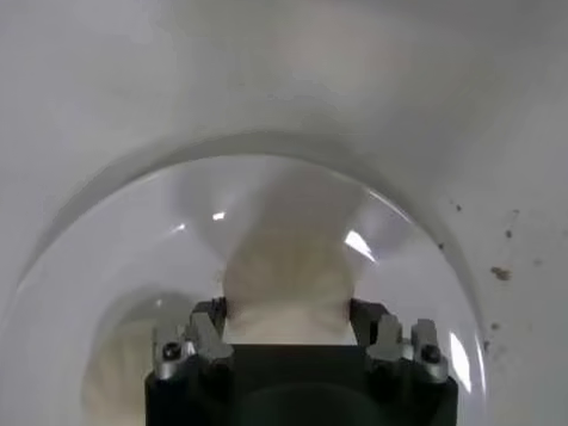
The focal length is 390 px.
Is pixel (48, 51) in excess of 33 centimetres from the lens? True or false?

False

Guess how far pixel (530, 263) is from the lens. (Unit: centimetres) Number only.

29.8

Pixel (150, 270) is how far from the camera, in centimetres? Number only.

24.9

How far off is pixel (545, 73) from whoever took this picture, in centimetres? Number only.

29.7

